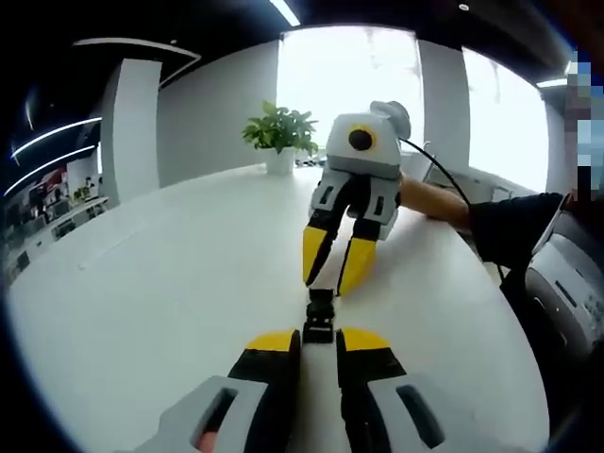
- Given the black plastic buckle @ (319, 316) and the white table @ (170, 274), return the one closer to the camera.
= black plastic buckle
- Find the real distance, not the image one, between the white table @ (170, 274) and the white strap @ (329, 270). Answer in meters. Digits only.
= 0.185
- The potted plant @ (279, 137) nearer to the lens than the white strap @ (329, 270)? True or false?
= False
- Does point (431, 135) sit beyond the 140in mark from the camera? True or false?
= False
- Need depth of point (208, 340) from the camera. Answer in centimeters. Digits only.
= 12.0
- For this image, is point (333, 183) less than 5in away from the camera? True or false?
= False
